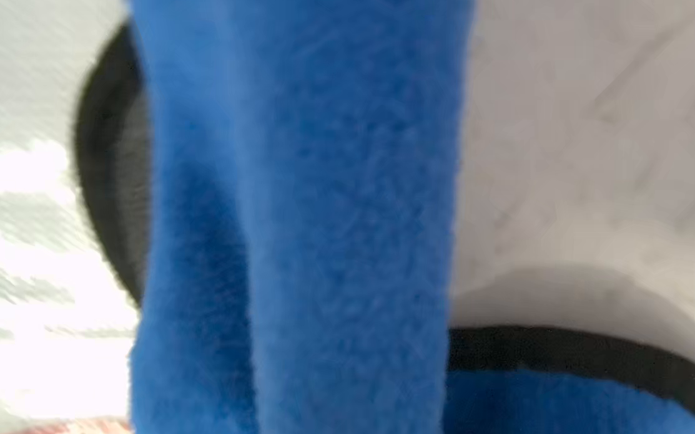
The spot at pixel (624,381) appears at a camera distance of 0.101 m.
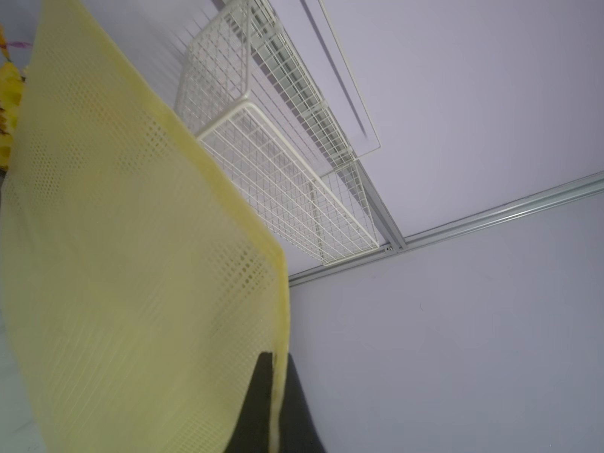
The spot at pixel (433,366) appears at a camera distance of 0.660 m.
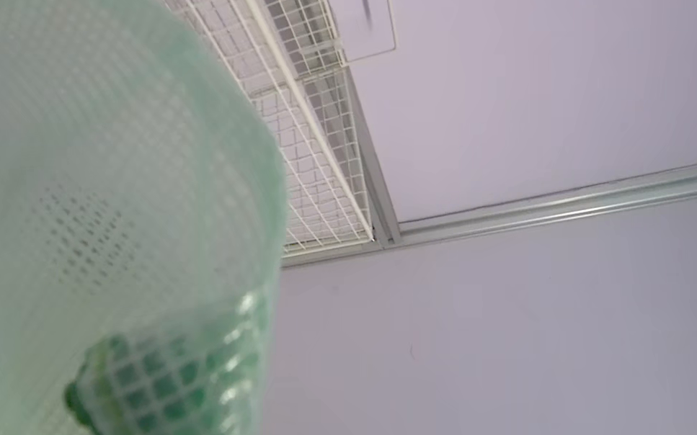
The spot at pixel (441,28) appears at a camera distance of 0.462 m.
